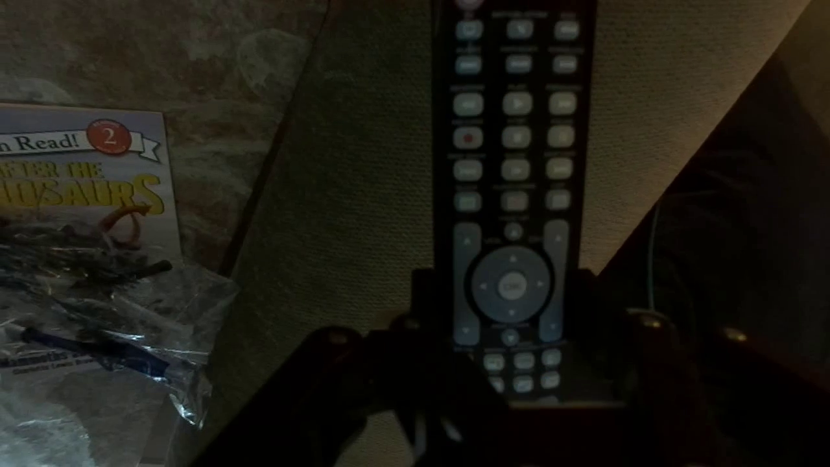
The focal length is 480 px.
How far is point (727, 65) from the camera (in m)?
0.26
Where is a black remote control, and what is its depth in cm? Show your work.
Location: (511, 44)
Edge pixels: (434, 200), (582, 200)
Size in the image = 582 - 434 = 148 px
Real size: about 4.6 cm
Depth = focal length * real size / size in the image = 480 * 4.6 / 148 = 14.9 cm
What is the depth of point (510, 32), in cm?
13.5
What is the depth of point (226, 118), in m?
0.34
